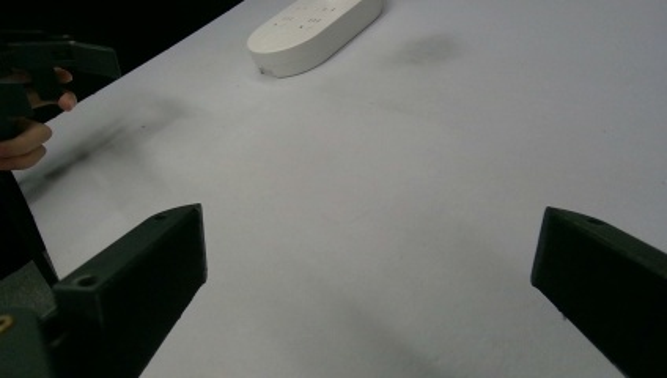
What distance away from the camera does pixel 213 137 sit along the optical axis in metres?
0.323

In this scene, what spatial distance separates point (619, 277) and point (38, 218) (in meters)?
0.418

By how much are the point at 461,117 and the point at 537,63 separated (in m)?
0.079

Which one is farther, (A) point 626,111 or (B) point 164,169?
(B) point 164,169

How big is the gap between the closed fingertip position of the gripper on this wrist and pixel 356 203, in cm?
10.7

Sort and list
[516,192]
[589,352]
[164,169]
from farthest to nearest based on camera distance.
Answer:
[164,169], [516,192], [589,352]

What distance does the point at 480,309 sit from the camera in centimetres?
15.6

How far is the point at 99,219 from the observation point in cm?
28.9

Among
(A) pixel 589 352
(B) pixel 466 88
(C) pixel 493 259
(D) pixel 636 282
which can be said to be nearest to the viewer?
(D) pixel 636 282

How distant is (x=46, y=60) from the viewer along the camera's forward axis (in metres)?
0.289

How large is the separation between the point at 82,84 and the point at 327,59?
39.0cm

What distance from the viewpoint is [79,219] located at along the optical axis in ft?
0.978

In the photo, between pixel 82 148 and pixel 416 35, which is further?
pixel 82 148

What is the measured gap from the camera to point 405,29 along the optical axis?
355mm

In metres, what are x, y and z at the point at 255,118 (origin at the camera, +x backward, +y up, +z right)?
(-0.324, 0.066, -0.073)

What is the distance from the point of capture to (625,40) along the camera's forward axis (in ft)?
0.807

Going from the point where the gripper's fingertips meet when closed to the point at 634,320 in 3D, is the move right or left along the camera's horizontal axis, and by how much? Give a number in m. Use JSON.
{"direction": "right", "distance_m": 0.047}

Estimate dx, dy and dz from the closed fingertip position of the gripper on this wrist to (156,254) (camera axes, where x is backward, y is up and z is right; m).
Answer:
(0.038, -0.008, -0.047)

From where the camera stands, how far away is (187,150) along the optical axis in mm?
322

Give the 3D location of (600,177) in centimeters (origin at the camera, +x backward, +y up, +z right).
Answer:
(-18.1, 0.6, 14.3)

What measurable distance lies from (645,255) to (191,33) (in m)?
0.663

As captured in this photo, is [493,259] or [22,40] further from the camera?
[22,40]

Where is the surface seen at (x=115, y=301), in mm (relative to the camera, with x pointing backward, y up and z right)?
(-62, -21, -40)

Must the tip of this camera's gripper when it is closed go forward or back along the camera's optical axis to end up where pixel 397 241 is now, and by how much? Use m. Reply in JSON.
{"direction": "forward", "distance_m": 0.080}

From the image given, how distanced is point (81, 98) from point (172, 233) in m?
0.556

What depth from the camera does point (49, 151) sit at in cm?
41.0

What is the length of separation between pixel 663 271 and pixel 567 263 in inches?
0.68
